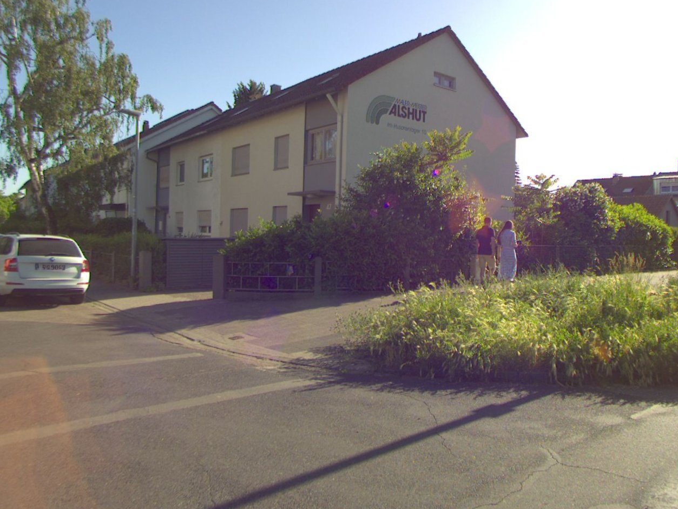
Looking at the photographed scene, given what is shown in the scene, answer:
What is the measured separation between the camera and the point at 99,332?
27.2 feet

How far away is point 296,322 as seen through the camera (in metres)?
9.19

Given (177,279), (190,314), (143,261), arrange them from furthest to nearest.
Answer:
(177,279) > (143,261) > (190,314)

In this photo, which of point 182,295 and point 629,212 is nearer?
point 182,295

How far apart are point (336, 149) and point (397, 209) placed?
20.9 feet

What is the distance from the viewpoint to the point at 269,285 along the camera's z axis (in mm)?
12421

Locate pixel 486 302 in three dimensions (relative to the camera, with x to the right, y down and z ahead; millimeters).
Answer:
(2219, 690, 8183)

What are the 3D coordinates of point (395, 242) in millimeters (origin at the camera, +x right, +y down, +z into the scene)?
(1334, -279, 12835)

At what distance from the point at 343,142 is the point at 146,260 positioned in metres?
7.74

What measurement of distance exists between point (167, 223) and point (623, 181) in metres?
62.9

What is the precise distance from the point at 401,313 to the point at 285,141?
1504 cm

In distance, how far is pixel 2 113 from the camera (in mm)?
22997

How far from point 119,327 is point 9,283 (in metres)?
3.31

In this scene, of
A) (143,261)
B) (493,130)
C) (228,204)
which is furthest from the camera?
(228,204)

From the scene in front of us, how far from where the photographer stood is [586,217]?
1906cm

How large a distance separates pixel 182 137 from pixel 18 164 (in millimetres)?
7730

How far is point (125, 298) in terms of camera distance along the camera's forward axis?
12.4 metres

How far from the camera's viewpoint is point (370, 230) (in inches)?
488

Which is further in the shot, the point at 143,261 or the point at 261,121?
the point at 261,121

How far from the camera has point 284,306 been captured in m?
10.7

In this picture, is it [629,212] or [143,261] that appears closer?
[143,261]

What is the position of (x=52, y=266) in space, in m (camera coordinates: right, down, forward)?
(-5.77, 0.22, 10.74)

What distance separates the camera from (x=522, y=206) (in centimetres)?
1716
